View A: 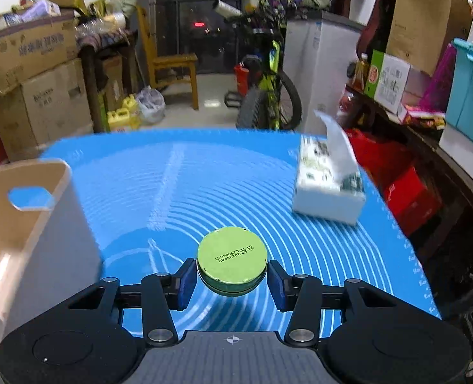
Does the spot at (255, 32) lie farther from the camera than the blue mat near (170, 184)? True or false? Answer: True
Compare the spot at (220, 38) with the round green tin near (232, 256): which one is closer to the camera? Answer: round green tin near (232, 256)
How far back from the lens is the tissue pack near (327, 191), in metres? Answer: 0.266
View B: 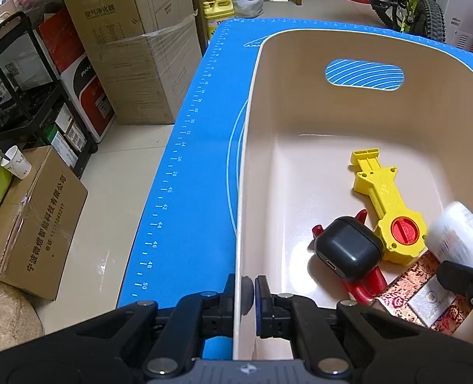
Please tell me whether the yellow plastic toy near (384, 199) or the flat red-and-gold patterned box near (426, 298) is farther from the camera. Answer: yellow plastic toy
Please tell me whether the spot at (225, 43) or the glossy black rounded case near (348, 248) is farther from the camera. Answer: spot at (225, 43)
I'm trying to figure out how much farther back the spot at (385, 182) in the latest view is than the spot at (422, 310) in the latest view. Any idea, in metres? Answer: 0.096
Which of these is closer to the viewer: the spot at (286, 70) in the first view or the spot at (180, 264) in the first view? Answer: spot at (180, 264) in the first view
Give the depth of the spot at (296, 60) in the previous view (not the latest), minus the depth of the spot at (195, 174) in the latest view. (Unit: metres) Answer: 1.074
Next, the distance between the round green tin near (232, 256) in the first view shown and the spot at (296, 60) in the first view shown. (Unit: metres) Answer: 1.577
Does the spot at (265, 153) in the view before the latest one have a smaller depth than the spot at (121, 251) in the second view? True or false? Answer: True
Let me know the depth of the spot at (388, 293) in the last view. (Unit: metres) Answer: 0.146
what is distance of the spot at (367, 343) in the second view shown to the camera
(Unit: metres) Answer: 0.061
